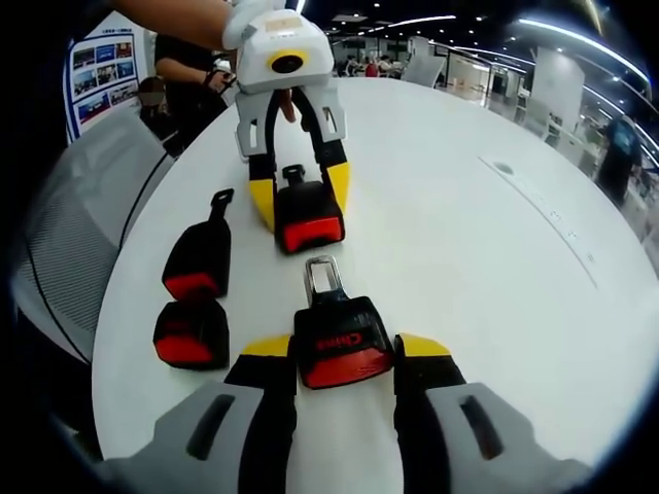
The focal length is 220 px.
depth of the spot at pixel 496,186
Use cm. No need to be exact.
24

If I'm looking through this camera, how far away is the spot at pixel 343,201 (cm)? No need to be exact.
19

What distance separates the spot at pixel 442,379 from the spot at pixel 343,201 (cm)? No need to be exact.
16

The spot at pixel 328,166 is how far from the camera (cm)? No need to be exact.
18

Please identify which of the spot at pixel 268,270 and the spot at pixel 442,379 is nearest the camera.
spot at pixel 442,379

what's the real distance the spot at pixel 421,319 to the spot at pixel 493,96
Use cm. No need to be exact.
598

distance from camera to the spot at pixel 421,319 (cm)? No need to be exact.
13

